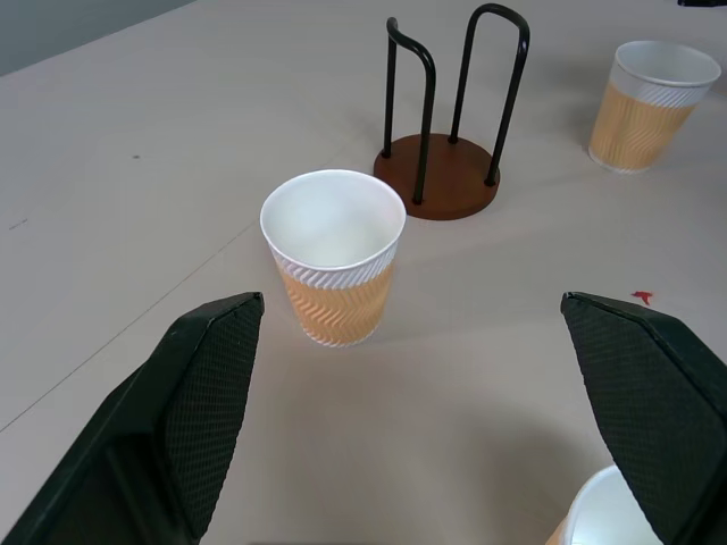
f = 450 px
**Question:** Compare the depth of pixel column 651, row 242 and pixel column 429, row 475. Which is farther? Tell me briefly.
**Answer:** Pixel column 651, row 242 lies farther out.

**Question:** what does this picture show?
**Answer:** a gripper's two dark jaws are open over a pale surface with paper cups and a small stand that has a round brown base and black metal loops.

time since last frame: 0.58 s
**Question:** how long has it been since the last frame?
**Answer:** it's been 0.58 s since the last frame.

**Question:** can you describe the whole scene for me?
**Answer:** two dark gripper jaws come in from the left and right over a pale, slightly marked surface. a white and tan paper cup stands between them, with another at the upper right and one partly hidden by the right jaw. behind the middle cup is a stand with a round brown base and two black loops.

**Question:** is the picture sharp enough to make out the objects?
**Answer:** yes, it's clear enough to make out the main objects easily.

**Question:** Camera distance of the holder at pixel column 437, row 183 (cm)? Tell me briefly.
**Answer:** The depth is 36.5 centimetres.

